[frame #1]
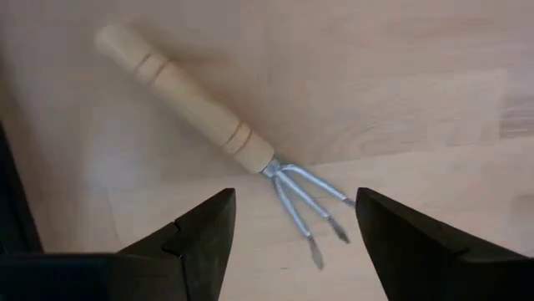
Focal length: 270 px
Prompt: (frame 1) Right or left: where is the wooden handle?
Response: Left

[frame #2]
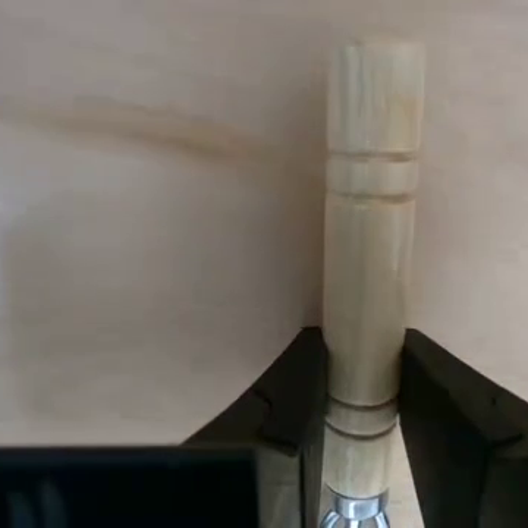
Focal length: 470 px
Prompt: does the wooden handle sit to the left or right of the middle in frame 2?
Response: Right

